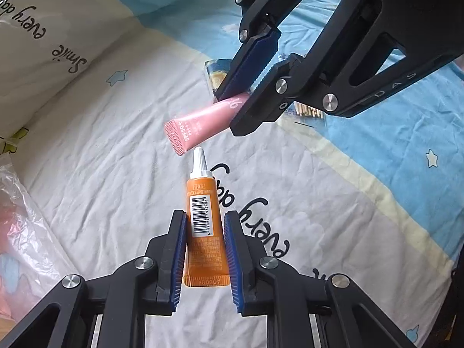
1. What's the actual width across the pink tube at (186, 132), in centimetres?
It measures about 1.8 centimetres.
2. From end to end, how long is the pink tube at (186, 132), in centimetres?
It's 5.6 centimetres long.
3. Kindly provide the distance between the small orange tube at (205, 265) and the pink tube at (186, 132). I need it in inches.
It's about 3.0 inches.
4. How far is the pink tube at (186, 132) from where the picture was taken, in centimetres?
It's roughly 14.2 centimetres from the lens.
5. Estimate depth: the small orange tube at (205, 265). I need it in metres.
Its depth is about 0.109 metres.
